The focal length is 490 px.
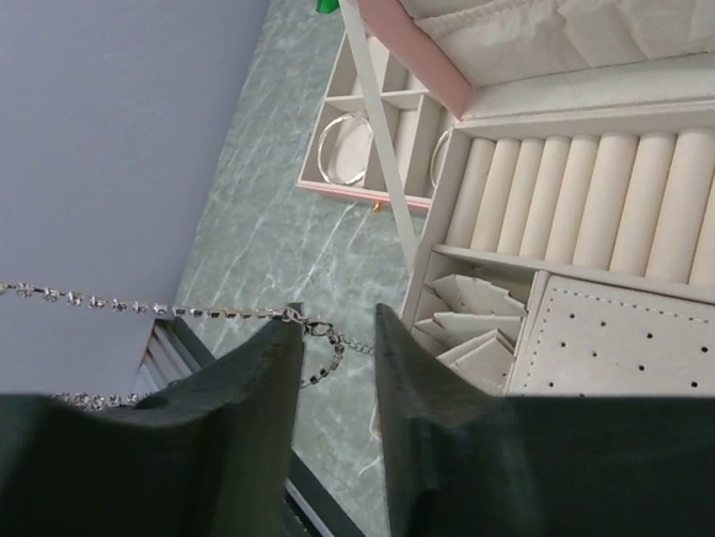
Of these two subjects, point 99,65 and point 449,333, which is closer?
point 449,333

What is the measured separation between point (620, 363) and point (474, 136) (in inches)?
5.21

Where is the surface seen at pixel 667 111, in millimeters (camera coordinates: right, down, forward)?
(114, -58, 176)

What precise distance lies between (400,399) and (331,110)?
0.423m

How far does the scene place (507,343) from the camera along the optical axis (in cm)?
22.2

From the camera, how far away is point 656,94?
179mm

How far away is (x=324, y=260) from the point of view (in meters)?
0.456

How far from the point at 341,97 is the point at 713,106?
32.2cm

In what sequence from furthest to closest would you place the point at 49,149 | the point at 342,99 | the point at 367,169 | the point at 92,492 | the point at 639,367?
the point at 49,149, the point at 342,99, the point at 367,169, the point at 639,367, the point at 92,492

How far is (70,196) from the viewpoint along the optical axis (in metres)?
0.640

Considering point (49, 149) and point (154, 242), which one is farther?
point (154, 242)

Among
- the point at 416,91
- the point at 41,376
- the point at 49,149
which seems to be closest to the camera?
the point at 416,91

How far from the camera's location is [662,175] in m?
0.183

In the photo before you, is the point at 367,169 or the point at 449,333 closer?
the point at 449,333

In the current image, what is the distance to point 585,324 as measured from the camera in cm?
18.6

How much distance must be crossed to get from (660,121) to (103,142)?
0.663m

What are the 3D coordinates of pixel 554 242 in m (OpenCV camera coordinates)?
(0.086, -0.012, 0.210)

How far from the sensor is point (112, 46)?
0.621m

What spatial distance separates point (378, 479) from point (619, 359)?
0.227 metres

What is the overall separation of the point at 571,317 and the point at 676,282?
3.9 centimetres

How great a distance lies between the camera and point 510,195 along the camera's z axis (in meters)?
0.234

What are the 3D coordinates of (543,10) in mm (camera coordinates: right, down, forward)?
(69, -96, 177)

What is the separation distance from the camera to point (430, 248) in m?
0.250
